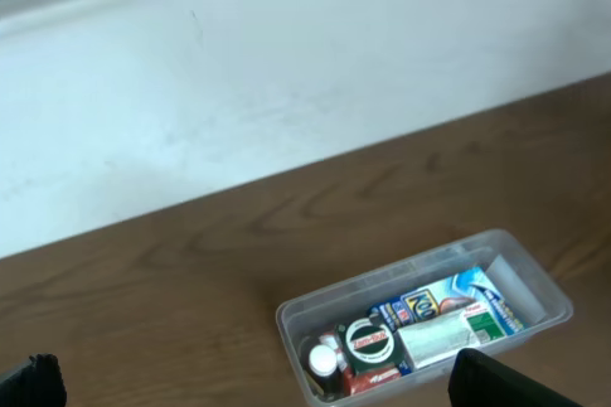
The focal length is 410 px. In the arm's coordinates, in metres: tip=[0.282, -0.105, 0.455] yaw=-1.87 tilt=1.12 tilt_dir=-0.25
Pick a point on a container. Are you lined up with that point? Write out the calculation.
Container: pixel (309, 314)
Going straight down, the gripper lands: below the picture
Gap right in the picture ≈ 0.040 m
Gap up in the picture ≈ 0.200 m
Picture right, in the arm's axes = (cos(yaw), sin(yaw)) = (cos(-1.87), sin(-1.87)) = (-0.295, -0.956)
Picture up, in the arm's axes = (-sin(yaw), cos(yaw)) = (0.956, -0.295)
Move = gap right * picture right + gap up * picture up = 0.040 * (-0.295, -0.956) + 0.200 * (0.956, -0.295) = (0.179, -0.097) m
New position = tip + move = (0.282, -0.105) + (0.179, -0.097) = (0.461, -0.202) m
Distance to move = sqrt(0.179^2 + (-0.097)^2) = 0.204 m
Lined up (within 0.02 m)? 0.204 >= 0.02, so no
